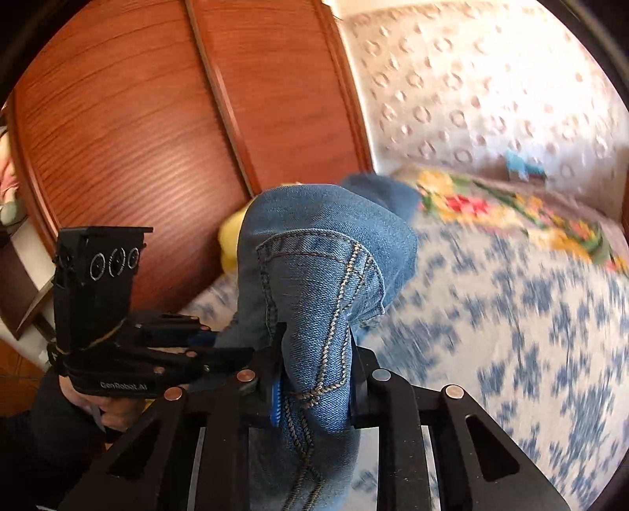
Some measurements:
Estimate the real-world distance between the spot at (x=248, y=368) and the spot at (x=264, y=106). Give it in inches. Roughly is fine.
34 inches
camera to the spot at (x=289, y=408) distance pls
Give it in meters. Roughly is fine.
0.08 meters
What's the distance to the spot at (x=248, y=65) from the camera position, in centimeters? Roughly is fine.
59 centimeters
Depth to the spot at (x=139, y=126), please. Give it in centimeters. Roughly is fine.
46 centimeters
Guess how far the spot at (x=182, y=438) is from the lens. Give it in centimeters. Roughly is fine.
5 centimeters
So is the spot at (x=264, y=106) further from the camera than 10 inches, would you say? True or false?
true
